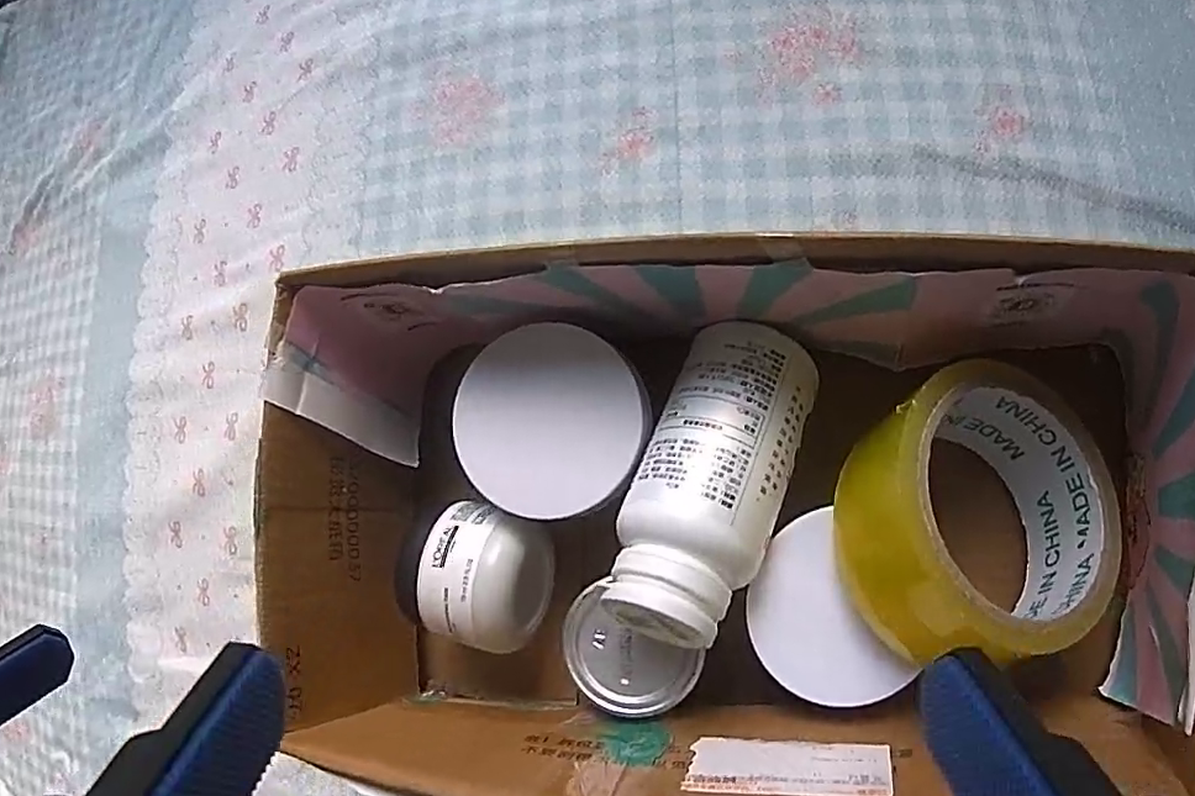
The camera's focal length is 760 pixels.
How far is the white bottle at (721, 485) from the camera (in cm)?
24.6
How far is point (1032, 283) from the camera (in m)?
0.192
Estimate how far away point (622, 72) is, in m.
0.324
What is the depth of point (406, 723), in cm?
27.5
